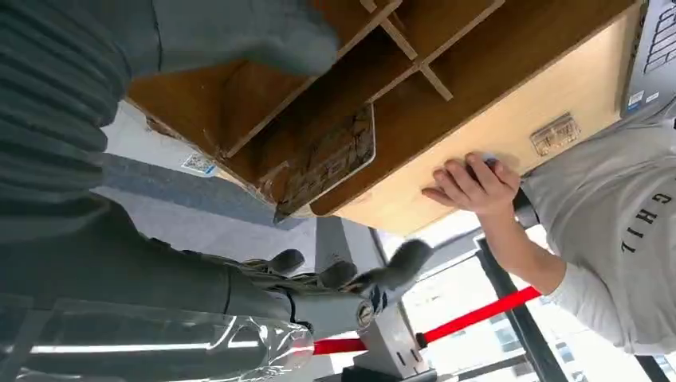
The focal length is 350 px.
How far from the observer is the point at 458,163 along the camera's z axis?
0.492 metres

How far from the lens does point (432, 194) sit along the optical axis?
0.538 meters

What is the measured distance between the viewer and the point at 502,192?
0.526 meters
